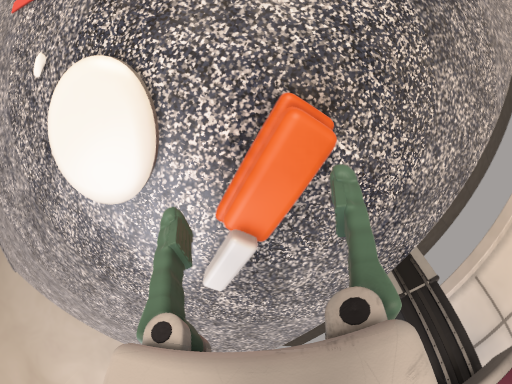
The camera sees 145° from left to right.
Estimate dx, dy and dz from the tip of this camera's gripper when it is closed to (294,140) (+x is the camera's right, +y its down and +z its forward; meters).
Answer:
(0.029, -0.047, 0.013)

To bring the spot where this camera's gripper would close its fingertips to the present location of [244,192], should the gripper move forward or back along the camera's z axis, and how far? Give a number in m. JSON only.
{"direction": "forward", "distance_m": 0.038}

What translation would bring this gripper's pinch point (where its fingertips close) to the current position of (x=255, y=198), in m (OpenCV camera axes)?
(0.000, -0.003, 0.037)

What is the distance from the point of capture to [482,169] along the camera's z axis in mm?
1176

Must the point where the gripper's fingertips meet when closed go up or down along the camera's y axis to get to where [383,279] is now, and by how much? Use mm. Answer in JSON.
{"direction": "down", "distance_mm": 21}

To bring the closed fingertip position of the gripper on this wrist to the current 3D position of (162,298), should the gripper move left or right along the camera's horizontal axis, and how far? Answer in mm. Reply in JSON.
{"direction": "left", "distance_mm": 39}

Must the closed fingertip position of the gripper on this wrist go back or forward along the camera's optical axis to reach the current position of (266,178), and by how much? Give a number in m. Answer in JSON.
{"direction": "forward", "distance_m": 0.028}

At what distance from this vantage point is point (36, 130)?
0.18 meters

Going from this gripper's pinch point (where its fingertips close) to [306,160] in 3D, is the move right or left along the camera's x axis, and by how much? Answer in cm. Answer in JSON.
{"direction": "right", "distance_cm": 4.0}

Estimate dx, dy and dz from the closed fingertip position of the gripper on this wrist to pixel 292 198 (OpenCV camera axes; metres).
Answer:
(0.032, -0.002, 0.038)

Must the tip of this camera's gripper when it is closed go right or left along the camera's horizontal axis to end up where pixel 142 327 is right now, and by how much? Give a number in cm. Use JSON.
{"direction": "left", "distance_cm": 4.5}

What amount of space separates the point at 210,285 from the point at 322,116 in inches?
8.43

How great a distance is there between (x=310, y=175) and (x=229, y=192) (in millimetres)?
89

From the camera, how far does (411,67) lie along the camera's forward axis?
15.9cm

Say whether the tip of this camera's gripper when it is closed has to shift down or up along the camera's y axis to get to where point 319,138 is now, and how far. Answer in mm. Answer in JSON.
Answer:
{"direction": "up", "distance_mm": 49}

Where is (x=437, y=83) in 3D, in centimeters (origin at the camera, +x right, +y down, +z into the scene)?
(24.1, -14.4, 16.3)

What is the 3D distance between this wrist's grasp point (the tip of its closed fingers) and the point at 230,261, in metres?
0.09

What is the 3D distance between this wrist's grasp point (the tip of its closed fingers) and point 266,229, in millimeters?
61

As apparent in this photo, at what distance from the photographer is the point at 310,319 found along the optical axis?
0.41 metres

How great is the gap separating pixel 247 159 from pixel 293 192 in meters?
0.06
